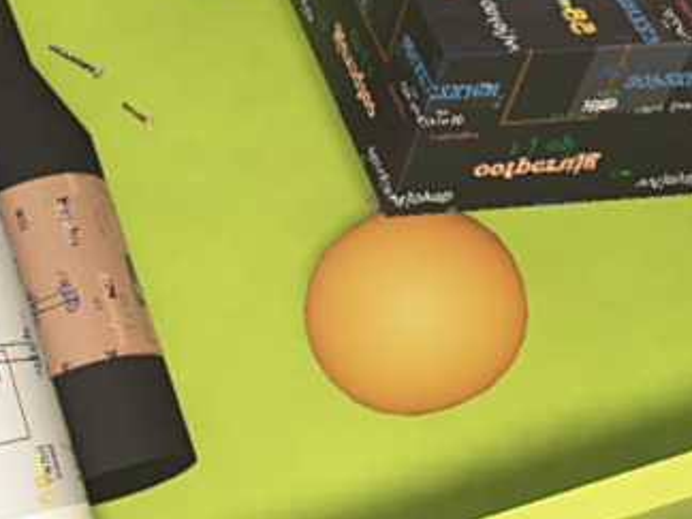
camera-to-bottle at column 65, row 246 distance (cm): 52.0
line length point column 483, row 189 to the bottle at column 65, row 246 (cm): 16.8
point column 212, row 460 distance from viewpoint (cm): 55.9
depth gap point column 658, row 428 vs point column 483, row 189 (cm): 14.2
